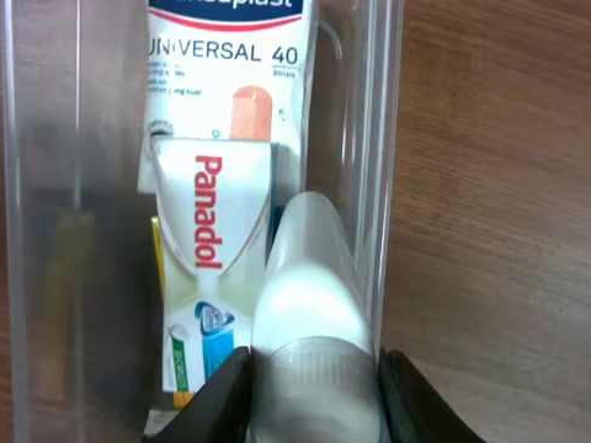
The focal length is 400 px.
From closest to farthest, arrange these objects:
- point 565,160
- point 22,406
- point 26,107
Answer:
1. point 565,160
2. point 26,107
3. point 22,406

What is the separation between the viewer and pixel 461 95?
225 mm

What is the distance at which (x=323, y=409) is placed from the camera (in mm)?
77

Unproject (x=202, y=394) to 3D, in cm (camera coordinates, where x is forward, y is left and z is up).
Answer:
(7.0, 1.6, -3.0)

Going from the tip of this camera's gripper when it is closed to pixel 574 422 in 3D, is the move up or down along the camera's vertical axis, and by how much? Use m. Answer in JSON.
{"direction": "down", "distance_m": 0.096}

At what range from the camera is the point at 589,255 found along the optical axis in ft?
0.753

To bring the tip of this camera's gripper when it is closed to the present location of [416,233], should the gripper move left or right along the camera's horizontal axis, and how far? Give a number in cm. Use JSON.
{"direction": "right", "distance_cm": 6.6}

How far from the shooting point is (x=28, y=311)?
0.857ft

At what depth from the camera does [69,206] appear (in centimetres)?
25.3

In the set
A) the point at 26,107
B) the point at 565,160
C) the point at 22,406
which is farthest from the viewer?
the point at 22,406

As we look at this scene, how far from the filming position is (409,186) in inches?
9.20

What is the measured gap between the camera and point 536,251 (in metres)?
0.232

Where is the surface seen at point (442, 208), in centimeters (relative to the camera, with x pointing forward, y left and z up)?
(23.4, -8.9, 0.8)

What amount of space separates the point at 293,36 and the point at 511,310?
202 mm

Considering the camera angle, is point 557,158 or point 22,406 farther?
point 22,406

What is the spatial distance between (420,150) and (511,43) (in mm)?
80

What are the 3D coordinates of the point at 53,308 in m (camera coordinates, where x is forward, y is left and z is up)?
(0.261, 0.150, -0.054)

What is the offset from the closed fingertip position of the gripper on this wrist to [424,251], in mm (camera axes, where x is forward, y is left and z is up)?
(143, -71, 16)

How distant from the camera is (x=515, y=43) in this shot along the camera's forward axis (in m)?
0.220

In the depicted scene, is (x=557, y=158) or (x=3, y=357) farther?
(x=3, y=357)

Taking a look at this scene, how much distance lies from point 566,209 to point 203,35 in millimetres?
222

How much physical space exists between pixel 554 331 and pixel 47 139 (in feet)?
1.085

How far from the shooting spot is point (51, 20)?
0.785 feet

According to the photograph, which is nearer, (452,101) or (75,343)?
(452,101)

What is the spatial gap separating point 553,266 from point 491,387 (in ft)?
0.281

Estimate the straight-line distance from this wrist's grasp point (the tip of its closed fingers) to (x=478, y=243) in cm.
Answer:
17.5

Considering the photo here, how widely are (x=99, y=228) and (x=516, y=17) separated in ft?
0.909
